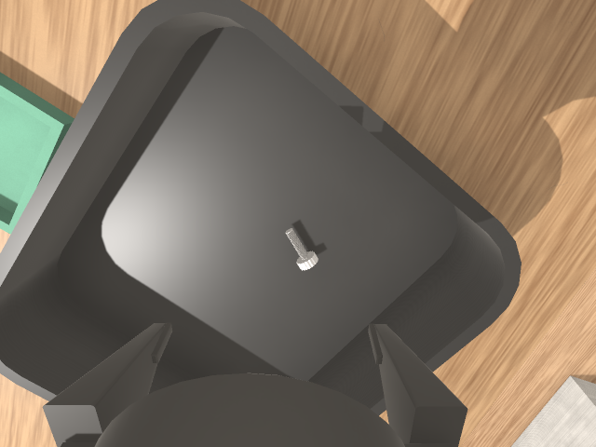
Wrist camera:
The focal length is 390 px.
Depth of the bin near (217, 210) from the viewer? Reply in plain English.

By my estimate, the bin near (217, 210) is 26.8 cm from the camera.

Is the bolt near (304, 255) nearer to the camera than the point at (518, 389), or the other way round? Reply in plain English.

The point at (518, 389) and the bolt near (304, 255) differ in depth, and the closer of them is the bolt near (304, 255).

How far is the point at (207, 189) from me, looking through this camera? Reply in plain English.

The distance between the lens and the point at (207, 189) is 26.2 cm.

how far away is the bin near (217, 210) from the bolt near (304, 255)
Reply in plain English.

distance from the bolt near (304, 255) to the bin near (217, 210) is roughly 6.7 cm

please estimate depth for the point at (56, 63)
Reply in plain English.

The point at (56, 63) is at a depth of 23.7 cm.

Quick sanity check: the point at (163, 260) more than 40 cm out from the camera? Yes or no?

No

